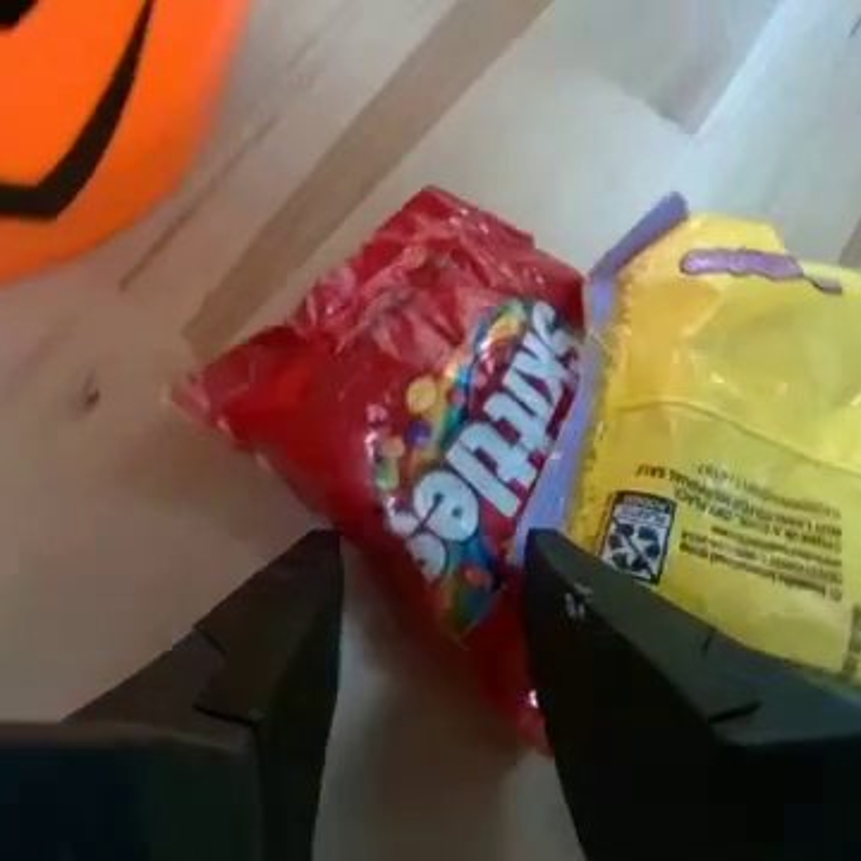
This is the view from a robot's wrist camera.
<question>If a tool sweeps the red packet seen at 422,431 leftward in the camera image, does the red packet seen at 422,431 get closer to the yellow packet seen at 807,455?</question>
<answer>no</answer>
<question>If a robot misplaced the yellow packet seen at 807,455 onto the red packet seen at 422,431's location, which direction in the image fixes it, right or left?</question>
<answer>right</answer>
